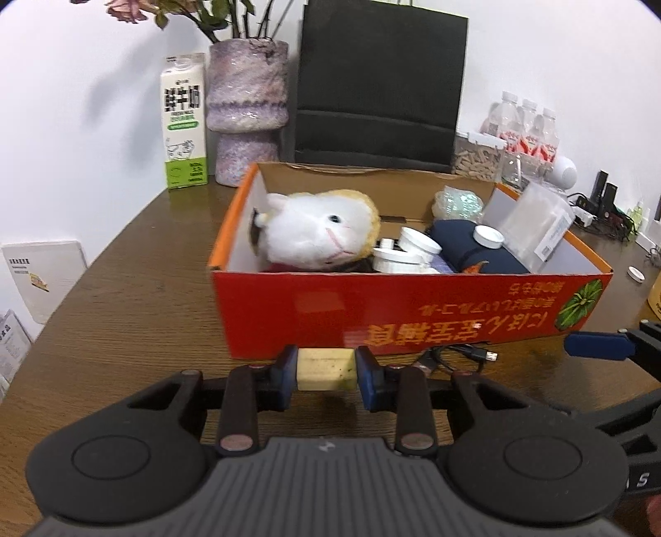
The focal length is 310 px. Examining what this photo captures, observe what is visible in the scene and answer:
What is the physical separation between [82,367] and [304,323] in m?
0.17

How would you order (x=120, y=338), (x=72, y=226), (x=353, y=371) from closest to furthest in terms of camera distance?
(x=353, y=371) → (x=120, y=338) → (x=72, y=226)

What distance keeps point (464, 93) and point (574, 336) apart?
0.53 metres

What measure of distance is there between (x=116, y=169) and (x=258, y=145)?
365 millimetres

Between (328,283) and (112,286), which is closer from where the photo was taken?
(328,283)

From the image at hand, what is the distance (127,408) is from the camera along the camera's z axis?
2.45 inches

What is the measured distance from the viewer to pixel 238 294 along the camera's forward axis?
0.16 m

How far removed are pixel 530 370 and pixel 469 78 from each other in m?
0.56

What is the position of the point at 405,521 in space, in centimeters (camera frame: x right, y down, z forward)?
(1.3, 3.9, 3.7)

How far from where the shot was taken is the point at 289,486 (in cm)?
4.6

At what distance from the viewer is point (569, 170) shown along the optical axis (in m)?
0.51

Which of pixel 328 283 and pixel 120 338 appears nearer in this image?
pixel 328 283

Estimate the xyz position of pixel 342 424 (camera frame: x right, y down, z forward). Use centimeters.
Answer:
(0.8, 8.3, 16.1)

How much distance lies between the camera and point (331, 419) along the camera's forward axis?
16.3cm

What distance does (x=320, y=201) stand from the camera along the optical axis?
19.8 cm

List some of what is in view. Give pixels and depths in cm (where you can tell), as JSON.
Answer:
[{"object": "white plush toy", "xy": [318, 234], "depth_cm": 18.3}, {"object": "red cardboard box", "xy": [289, 318], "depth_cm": 17.1}, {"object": "milk carton", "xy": [185, 124], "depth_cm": 41.6}, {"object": "small white cap", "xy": [635, 274]}, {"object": "navy pouch", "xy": [467, 248], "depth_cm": 27.3}, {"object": "clear plastic pack", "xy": [537, 225]}]

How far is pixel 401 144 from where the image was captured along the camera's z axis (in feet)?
1.46

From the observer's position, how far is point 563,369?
0.19 m
